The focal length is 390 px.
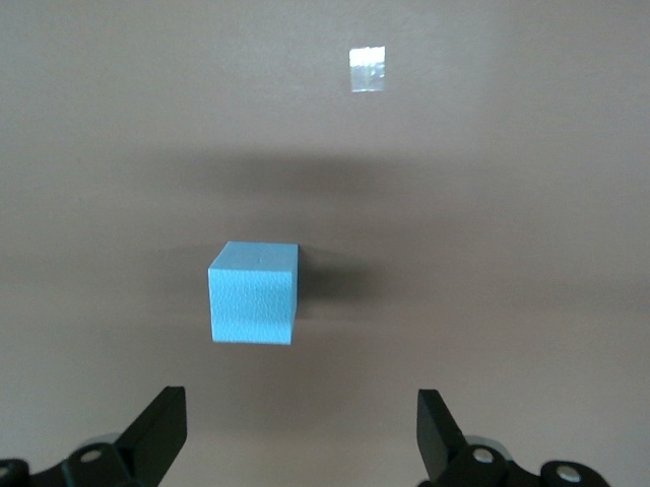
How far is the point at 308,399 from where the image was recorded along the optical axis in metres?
0.400

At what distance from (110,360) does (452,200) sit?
13.97 inches

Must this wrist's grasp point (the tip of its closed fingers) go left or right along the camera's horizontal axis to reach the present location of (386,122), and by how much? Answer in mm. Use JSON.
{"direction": "right", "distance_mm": 55}

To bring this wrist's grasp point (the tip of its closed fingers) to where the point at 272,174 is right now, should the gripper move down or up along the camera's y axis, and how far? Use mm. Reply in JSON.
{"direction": "up", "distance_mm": 122}

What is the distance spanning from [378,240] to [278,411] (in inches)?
8.28

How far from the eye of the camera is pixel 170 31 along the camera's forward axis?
0.917ft

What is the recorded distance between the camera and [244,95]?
0.295 metres

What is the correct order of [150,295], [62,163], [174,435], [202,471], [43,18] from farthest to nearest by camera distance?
[202,471]
[150,295]
[62,163]
[43,18]
[174,435]

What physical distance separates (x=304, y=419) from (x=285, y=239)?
20.0 centimetres

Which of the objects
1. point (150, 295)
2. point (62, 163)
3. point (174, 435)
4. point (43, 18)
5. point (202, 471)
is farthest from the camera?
point (202, 471)

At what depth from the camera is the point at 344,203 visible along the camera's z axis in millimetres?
326

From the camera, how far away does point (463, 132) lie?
0.305m

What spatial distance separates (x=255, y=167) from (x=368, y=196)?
0.309ft

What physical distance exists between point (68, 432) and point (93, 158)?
302mm

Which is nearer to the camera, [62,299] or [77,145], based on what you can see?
[77,145]

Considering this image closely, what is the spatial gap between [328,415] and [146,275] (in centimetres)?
22.8

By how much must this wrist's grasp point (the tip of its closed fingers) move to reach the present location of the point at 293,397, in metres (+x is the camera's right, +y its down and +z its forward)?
(-0.025, 0.090, 0.235)

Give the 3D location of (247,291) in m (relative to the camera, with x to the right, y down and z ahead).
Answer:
(-0.058, 0.032, 0.285)

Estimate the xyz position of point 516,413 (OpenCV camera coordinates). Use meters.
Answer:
(0.197, 0.173, 0.408)

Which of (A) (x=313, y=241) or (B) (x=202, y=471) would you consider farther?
(B) (x=202, y=471)

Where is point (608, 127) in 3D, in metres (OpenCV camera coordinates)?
(0.219, -0.094, 0.304)

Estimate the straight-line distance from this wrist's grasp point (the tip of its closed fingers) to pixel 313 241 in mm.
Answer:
187

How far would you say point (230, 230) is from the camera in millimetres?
335

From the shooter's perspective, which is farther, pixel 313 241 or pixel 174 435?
pixel 313 241

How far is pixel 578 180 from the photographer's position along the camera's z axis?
319 millimetres

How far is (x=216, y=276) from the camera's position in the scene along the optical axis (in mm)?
280

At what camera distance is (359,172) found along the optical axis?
0.317 metres
